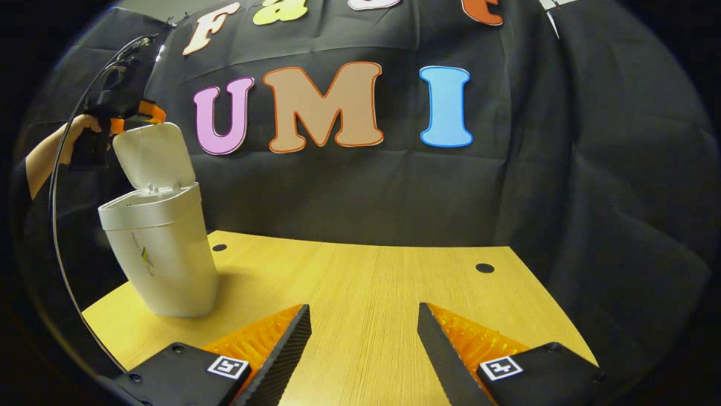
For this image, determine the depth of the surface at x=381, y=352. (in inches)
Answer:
13 in, roughly.
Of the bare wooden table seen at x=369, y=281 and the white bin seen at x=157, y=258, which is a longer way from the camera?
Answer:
The bare wooden table is further away.
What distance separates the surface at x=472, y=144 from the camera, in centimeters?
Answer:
Roughly 66 cm from the viewpoint.
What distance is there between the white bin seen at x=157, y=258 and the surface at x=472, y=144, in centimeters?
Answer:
82 cm or so.
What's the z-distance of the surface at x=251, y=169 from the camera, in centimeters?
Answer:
73 cm, roughly.
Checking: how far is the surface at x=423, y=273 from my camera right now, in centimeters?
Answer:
The surface at x=423, y=273 sits about 59 cm away.
